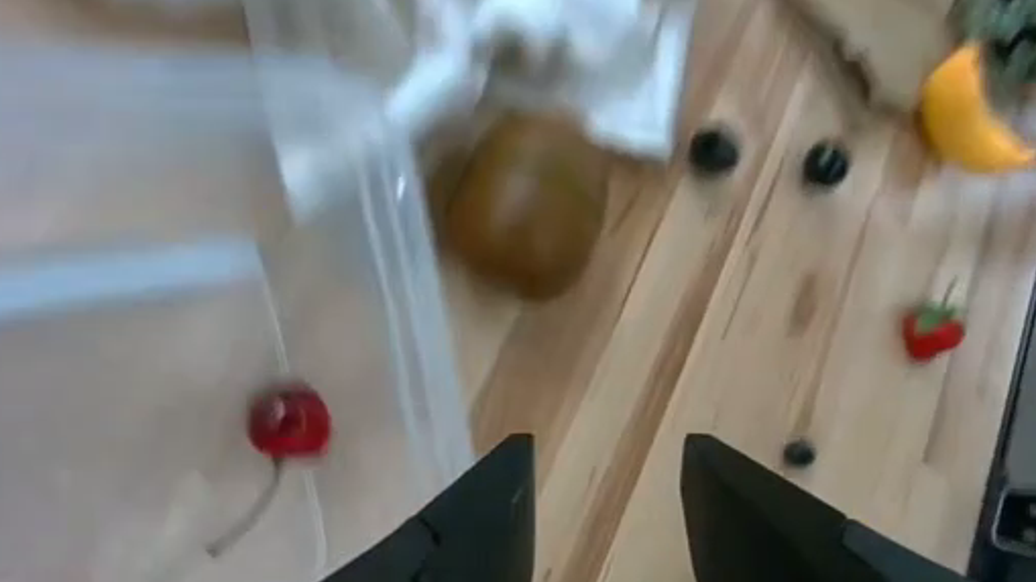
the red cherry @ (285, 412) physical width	0.024 meters
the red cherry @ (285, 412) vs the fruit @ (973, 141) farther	The fruit
